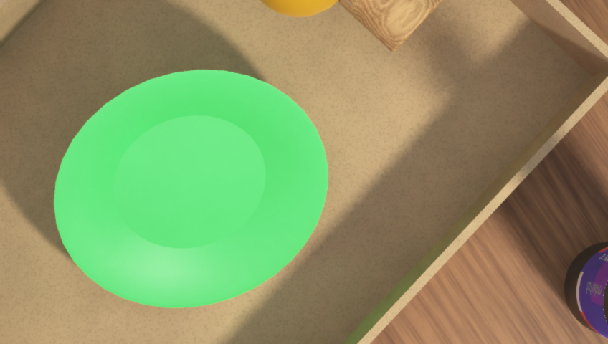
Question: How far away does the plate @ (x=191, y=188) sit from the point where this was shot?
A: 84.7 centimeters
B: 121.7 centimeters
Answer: A: 84.7 centimeters

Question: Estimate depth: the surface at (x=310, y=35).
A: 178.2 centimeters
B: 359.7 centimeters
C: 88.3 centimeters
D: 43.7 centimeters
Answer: C: 88.3 centimeters

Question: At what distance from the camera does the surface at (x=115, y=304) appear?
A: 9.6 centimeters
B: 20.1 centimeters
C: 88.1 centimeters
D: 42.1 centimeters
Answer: C: 88.1 centimeters

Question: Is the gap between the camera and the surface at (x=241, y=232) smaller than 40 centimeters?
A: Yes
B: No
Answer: B: No

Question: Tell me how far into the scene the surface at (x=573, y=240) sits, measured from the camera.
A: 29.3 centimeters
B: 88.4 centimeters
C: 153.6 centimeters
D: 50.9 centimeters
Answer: B: 88.4 centimeters

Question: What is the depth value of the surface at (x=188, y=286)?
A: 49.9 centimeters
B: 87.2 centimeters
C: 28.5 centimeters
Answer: B: 87.2 centimeters

